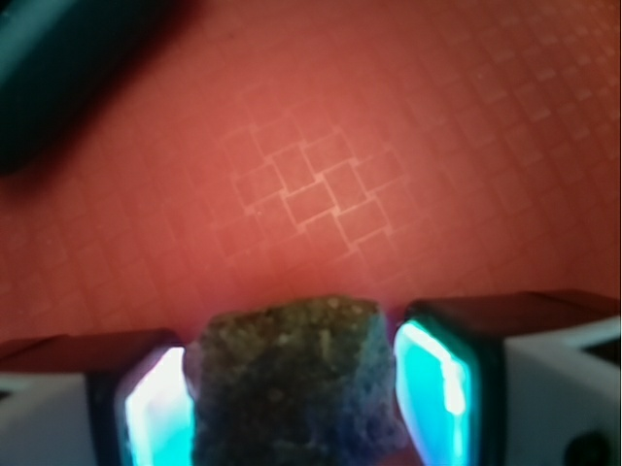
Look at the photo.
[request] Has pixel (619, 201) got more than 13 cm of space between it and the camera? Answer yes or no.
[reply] No.
